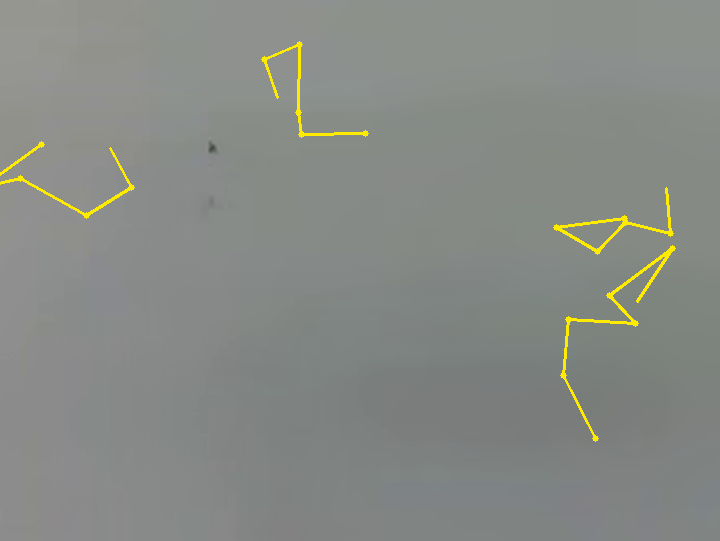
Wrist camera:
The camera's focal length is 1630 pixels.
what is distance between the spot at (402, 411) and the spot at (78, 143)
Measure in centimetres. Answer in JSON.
{"result_cm": 15.0}
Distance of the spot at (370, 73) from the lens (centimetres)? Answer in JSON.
{"result_cm": 57.0}
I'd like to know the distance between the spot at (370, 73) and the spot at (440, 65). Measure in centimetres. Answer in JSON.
{"result_cm": 2.4}
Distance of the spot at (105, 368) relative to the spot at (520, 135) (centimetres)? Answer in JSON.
{"result_cm": 15.5}
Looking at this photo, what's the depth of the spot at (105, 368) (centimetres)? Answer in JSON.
{"result_cm": 53.3}
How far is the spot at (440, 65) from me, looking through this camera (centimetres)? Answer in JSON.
{"result_cm": 56.7}
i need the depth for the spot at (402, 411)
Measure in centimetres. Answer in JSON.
{"result_cm": 51.2}
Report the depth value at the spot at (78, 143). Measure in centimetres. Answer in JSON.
{"result_cm": 57.2}
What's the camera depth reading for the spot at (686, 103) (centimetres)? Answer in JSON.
{"result_cm": 54.8}
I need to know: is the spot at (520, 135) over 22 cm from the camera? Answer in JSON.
{"result": true}
